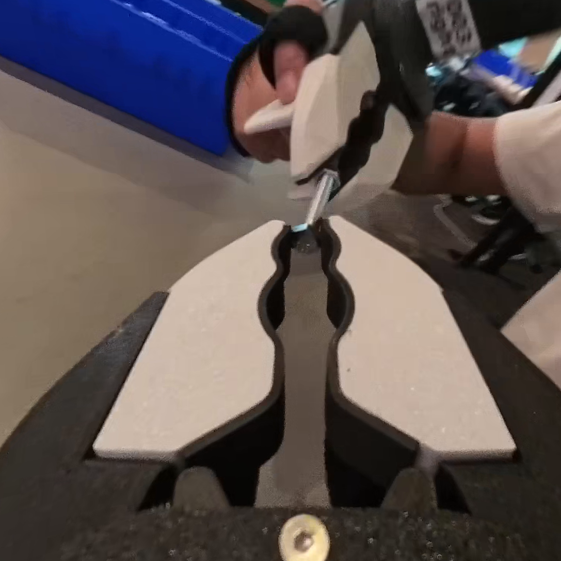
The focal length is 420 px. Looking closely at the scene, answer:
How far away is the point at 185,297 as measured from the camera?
95mm

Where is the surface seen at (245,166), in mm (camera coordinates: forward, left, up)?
(472, 36, 132)

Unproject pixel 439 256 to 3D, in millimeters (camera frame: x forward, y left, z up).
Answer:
(2190, -880, 140)

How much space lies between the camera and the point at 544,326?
15.30 inches

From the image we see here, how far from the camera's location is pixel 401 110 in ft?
0.695

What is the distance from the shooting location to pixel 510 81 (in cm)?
236.1

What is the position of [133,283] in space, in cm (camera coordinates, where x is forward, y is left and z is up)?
(28.8, 9.6, 0.0)

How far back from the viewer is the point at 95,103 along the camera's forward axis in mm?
430

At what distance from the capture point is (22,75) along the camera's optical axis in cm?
41.2

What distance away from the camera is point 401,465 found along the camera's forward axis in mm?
66

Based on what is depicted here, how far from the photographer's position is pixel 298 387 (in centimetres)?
28.2

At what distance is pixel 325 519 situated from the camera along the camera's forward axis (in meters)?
0.053

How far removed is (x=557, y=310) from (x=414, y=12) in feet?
1.010
